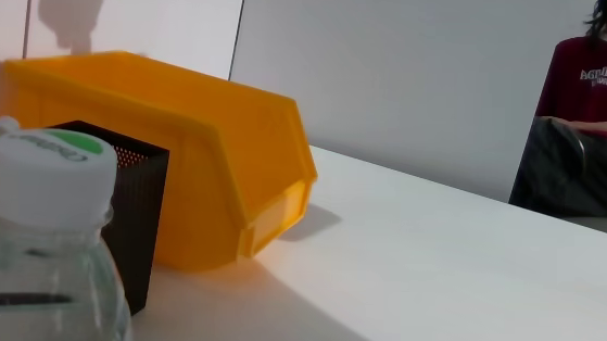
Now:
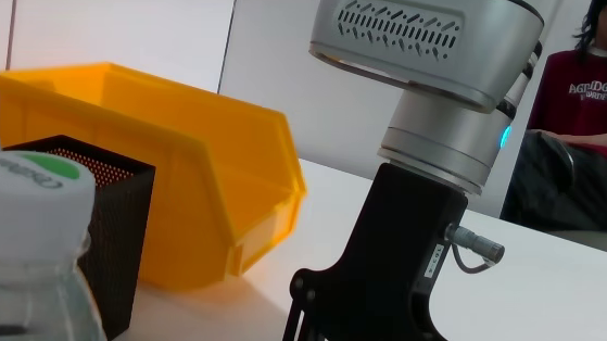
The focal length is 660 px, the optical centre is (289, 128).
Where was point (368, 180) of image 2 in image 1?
[380, 167]
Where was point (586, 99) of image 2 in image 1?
[597, 85]
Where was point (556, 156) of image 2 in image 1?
[567, 143]
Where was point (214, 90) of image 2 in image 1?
[225, 77]
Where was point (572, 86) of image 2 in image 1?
[583, 72]
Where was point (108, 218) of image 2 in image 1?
[124, 200]
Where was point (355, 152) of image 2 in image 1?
[365, 138]
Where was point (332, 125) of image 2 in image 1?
[342, 112]
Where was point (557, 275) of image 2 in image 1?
[565, 258]
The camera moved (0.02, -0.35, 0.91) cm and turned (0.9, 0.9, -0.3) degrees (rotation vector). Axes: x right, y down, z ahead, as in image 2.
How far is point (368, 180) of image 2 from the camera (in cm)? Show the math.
In image 1: (380, 167)
Lens distortion: small
With the camera's turn undone = (380, 167) rotated by (-0.9, -0.9, 0.3) degrees = (369, 178)
Shift in y = 178 - 180 = -2 px, too small to triangulate
Estimated depth ≈ 83.4 cm
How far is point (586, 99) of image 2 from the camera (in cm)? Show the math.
In image 1: (597, 85)
Lens distortion: small
With the camera's turn undone = (597, 85) rotated by (-0.9, -0.9, 0.3) degrees = (584, 97)
Shift in x = 584 - 586 = -2 px, too small to triangulate
Estimated depth ≈ 228.7 cm
